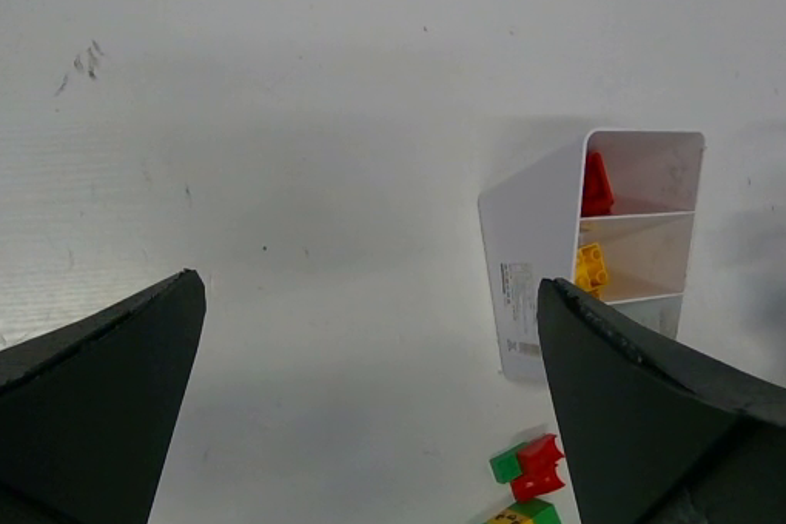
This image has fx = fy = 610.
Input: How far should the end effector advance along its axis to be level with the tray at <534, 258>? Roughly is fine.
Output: The fingertips would come level with the tray at <534, 258> after a forward move of 15 cm.
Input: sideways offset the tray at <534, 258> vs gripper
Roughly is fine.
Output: The left-right offset of the tray at <534, 258> with respect to the end effector is 10 cm to the right.
